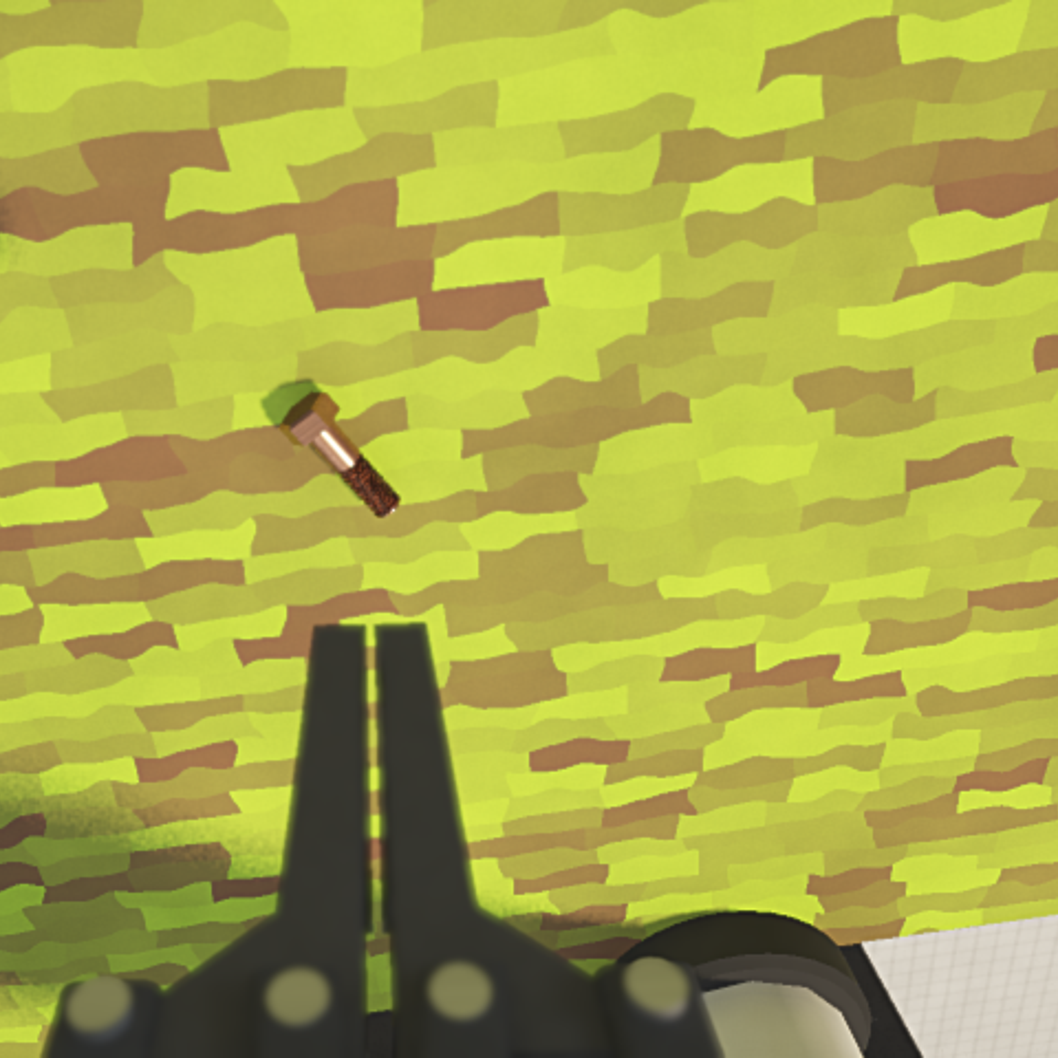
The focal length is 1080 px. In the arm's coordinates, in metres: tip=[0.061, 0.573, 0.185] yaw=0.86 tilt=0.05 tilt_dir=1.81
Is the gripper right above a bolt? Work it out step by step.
Bolt: at (338, 450)
Going straight down, the gripper lands at: (345, 330)
Offset right in the image ≈ -0.003 m
Offset up in the image ≈ -0.025 m
Image right, in the arm's axes = (cos(yaw), sin(yaw)) = (cos(0.86), sin(0.86)) = (0.652, 0.758)
Image up, in the arm's axes = (-sin(yaw), cos(yaw)) = (-0.758, 0.652)
Move = offset right * image right + offset up * image up = -0.003 * (0.652, 0.758) + (-0.025) * (-0.758, 0.652) = (0.017, -0.019) m
Goal = tip + move = (0.061, 0.573) + (0.017, -0.019) = (0.078, 0.554) m
Distance to move = sqrt(0.017^2 + (-0.019)^2) = 0.025 m
Lined up (within 0.02 m)? 0.025 >= 0.02, so no
